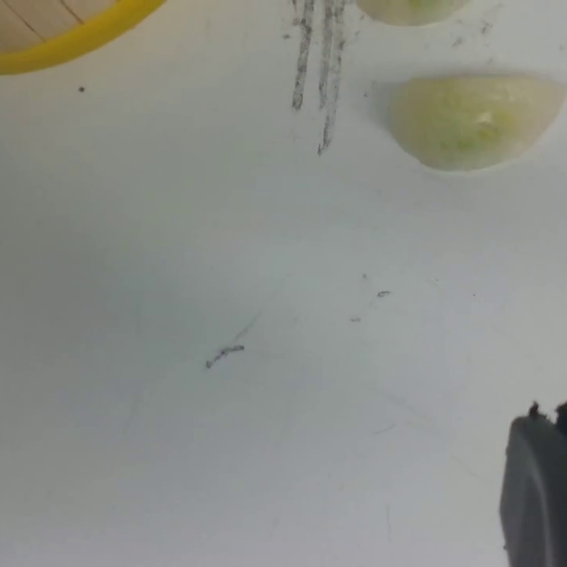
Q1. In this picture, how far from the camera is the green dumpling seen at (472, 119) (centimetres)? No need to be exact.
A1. I'd say 23 cm.

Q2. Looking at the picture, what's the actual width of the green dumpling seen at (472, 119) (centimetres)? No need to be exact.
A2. About 3 cm across.

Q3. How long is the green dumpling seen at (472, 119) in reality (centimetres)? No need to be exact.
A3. Somewhere around 5 cm.

